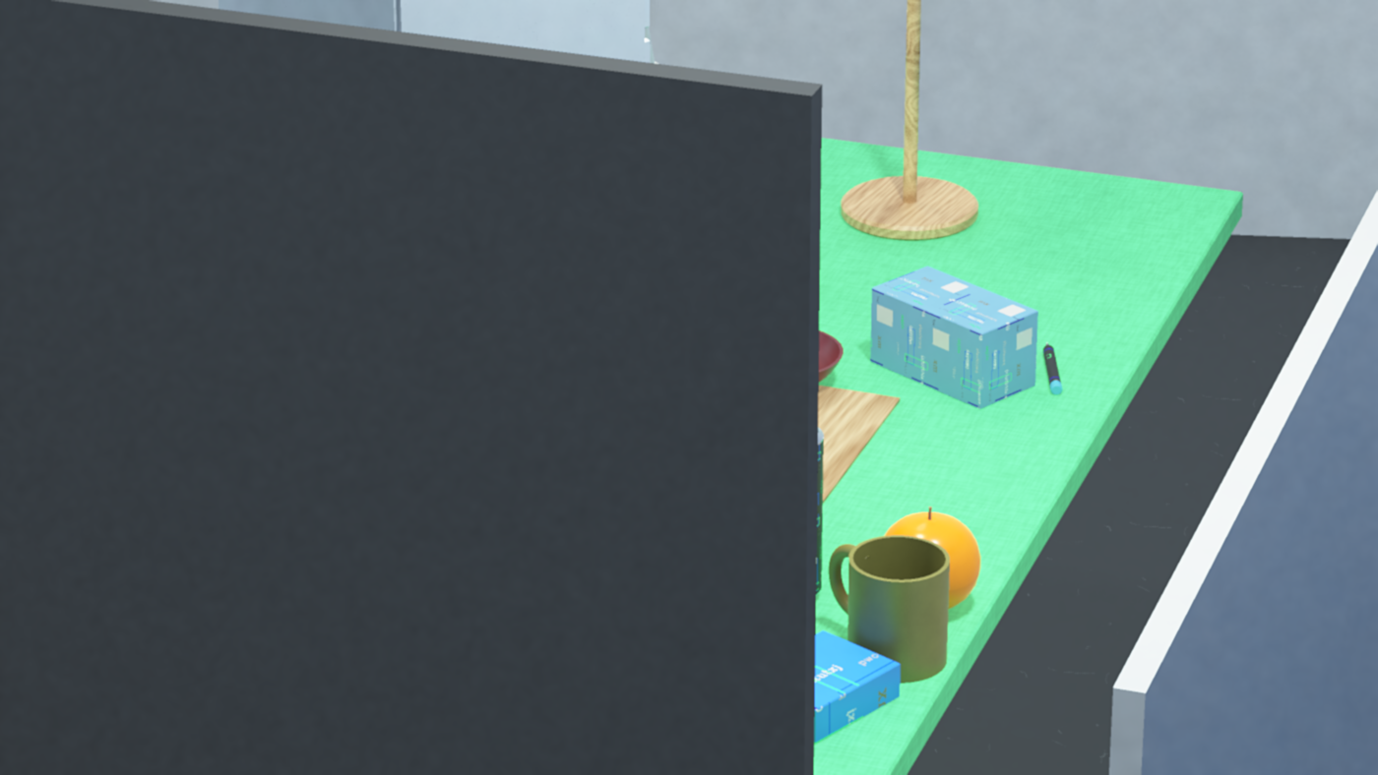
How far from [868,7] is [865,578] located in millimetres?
2604

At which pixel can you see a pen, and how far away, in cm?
[1052,370], 339.3 cm

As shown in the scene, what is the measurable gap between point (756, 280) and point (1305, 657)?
802 mm

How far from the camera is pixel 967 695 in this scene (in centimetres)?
438.4

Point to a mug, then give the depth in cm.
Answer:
(897, 601), 290.8 cm

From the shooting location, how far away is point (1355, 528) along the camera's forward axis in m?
3.22

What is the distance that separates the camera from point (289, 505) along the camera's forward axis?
2.63m

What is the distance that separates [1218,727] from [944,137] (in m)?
2.81

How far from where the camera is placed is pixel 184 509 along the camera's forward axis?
265.6 centimetres

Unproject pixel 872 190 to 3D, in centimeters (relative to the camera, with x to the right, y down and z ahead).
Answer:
(16.8, -18.0, 373.4)

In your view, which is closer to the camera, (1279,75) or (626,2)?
(626,2)

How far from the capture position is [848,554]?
297.0 centimetres

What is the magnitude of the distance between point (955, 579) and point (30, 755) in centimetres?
68.7

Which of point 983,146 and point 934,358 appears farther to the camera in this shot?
point 983,146

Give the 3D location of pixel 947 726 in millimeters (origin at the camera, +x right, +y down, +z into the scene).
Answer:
(273, 359, 4326)

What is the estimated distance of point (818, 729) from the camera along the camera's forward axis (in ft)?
9.37

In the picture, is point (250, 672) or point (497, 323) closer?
point (497, 323)

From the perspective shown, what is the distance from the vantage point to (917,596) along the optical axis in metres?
2.91

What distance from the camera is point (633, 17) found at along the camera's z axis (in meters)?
2.88
